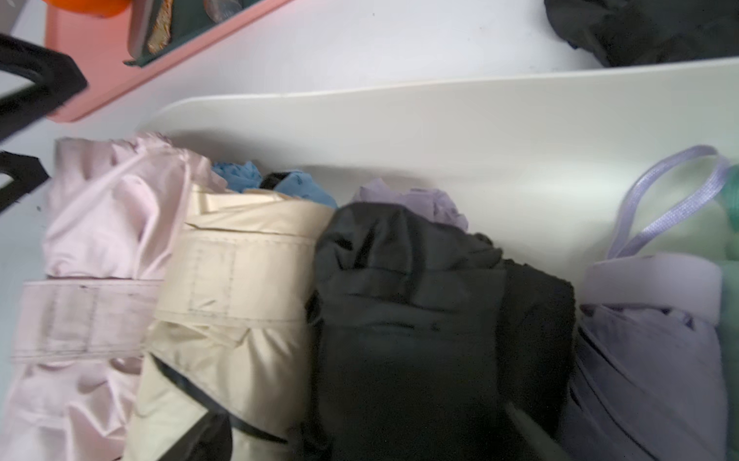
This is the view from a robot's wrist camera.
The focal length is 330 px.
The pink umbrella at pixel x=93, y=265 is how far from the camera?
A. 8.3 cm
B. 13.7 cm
B
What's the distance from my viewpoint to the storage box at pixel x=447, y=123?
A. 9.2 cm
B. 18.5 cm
B
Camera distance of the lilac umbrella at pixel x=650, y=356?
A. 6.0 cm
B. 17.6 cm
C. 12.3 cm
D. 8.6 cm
C
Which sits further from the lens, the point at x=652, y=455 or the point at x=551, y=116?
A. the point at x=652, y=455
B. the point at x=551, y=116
B
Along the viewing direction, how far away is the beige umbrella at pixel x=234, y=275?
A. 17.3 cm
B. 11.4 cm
B
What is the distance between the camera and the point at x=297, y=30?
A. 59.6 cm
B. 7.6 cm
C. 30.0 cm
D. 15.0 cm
C
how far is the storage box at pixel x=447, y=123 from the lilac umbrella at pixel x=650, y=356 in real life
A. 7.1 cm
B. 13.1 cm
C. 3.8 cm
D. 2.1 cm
B
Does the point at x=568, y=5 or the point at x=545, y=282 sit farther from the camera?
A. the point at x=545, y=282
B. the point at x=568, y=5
B
